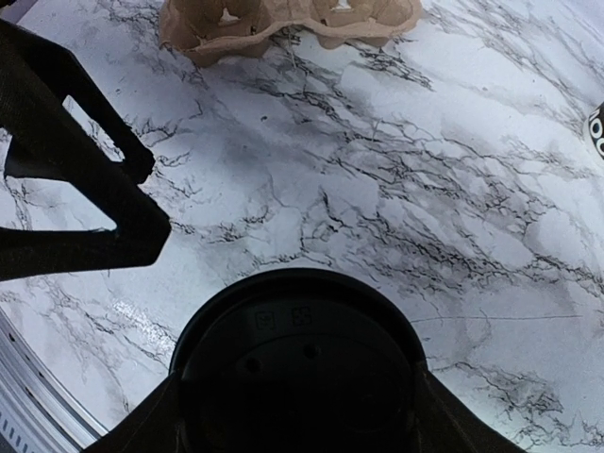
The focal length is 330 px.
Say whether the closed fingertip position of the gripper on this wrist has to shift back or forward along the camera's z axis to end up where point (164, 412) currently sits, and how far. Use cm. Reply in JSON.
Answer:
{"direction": "back", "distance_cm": 2.2}

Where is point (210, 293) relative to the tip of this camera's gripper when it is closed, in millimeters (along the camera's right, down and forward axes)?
(-58, -4, 122)

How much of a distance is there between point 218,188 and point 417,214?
14.5 centimetres

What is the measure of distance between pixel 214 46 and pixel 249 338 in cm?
20.2

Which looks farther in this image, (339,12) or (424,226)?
(339,12)

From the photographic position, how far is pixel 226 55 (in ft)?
0.835

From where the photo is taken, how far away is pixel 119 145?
137 millimetres

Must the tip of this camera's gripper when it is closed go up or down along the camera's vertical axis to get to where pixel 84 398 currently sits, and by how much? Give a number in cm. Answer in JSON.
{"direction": "down", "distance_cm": 8.9}

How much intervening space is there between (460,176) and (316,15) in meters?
0.174

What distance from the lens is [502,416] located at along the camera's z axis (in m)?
0.189

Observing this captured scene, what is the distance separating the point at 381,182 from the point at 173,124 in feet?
0.554

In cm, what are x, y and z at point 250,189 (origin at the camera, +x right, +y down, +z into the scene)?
(-3.1, -2.5, 22.9)

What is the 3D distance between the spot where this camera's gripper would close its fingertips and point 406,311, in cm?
13.9

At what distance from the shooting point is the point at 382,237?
220mm

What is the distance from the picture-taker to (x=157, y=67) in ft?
0.839

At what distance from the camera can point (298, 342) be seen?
8.6 cm

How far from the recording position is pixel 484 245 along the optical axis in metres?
0.217

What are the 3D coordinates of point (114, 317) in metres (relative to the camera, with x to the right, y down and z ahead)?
(-0.135, 0.070, 0.213)

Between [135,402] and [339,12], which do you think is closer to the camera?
[135,402]

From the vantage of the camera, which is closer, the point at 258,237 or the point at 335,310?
the point at 335,310

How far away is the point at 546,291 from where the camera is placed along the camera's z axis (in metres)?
0.207

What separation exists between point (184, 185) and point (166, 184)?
0.049 feet

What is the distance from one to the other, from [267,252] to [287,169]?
6.1 centimetres

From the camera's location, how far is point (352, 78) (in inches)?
9.70

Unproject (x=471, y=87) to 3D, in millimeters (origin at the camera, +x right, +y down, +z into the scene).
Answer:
(158, -122, 244)
